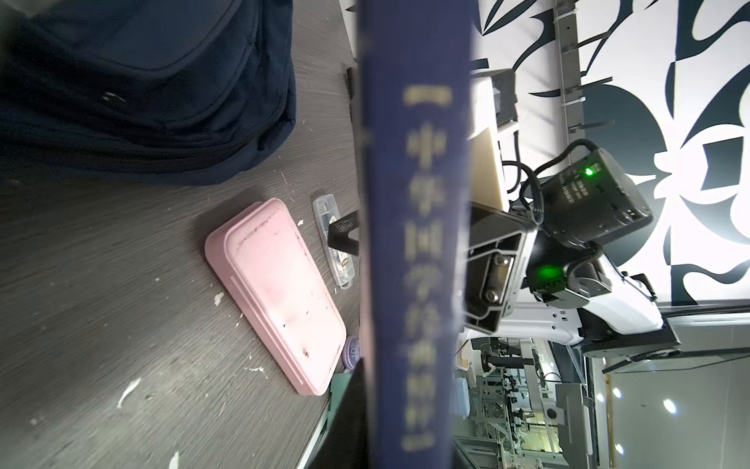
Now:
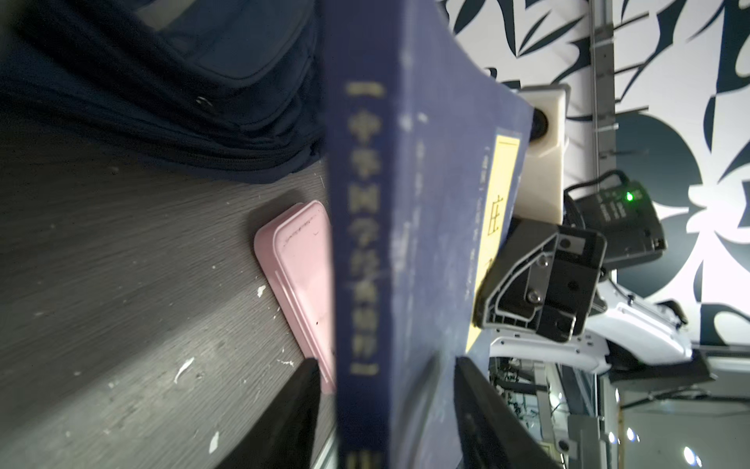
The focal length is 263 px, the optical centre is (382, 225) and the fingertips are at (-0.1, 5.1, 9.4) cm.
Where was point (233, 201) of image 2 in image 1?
[175, 207]
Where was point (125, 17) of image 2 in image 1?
out of view
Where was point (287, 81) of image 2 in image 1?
[224, 72]
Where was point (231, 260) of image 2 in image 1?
[178, 269]
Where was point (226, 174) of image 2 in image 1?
[156, 177]
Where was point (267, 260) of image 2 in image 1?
[221, 265]
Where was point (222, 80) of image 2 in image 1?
[131, 72]
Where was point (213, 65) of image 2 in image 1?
[118, 56]
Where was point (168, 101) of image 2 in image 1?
[66, 99]
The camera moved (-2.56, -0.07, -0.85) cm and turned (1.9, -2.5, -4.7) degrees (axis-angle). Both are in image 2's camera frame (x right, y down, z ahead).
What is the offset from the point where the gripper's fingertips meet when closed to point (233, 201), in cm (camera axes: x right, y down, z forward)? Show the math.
Match in image 1: (175, 207)
Lens distortion: small
With the camera's turn undone = (175, 207) rotated by (-1.9, 2.5, 4.7) degrees = (195, 200)
Shift in x = 195 - 233 = -38 px
Pixels from centre = 195 - 382 = -187 px
Depth = (focal length * move right - pixels from centre * move ahead) / shift = (263 * (-2.56) - (-187) * (-0.85)) / (-38) = (-673.28 - 158.95) / (-38) = -832.23 / (-38) = 21.9 cm
Right of the camera ≈ -12.5 cm
Down from the camera ≈ -1.8 cm
Offset = (right, down, depth) - fingertips = (-12.5, -1.8, 21.9) - (-0.1, 5.1, 9.4) = (-12.4, -6.9, 12.5) cm
Between the fingers? no
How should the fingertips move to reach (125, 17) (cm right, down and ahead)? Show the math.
Match in image 1: out of view, so can't triangulate
Depth ≈ 12.0 cm
Right of the camera ≈ -11.8 cm
Down from the camera ≈ -8.9 cm
Offset = (right, down, depth) - fingertips = (-11.8, -8.9, 12.0) - (-0.1, 5.1, 9.4) = (-11.7, -14.0, 2.6) cm
Between the fingers? no
